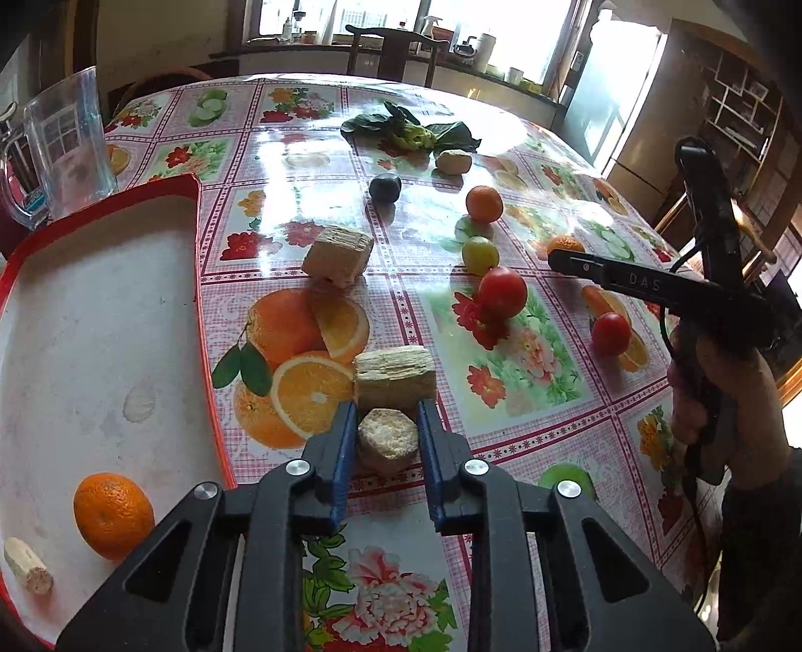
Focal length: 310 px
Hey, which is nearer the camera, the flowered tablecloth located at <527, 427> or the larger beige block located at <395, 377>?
Looks like the larger beige block.

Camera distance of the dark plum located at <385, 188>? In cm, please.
Approximately 22.7 centimeters.

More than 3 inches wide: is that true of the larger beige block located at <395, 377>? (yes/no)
No.

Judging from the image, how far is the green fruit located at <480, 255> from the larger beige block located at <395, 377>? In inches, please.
About 4.5 inches apart.

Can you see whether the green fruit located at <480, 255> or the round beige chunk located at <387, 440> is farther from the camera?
The green fruit sits farther back.

